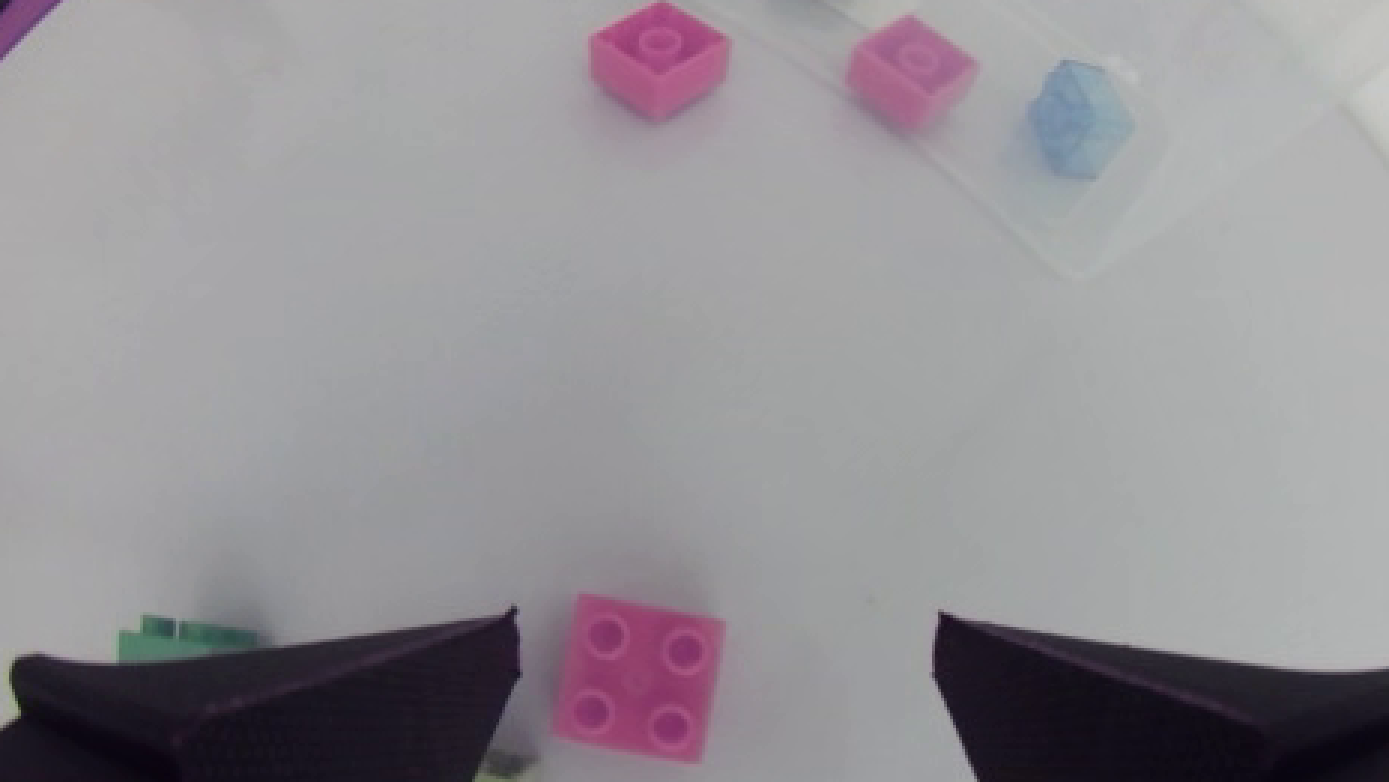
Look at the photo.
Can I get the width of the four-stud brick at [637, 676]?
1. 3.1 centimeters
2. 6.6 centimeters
1.

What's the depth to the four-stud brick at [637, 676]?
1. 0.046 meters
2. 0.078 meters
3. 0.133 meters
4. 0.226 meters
3.

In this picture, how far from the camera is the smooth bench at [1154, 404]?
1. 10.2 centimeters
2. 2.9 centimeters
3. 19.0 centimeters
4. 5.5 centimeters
3.

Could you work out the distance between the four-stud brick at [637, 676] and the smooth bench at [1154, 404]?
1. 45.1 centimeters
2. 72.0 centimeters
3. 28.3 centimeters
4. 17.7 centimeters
4.

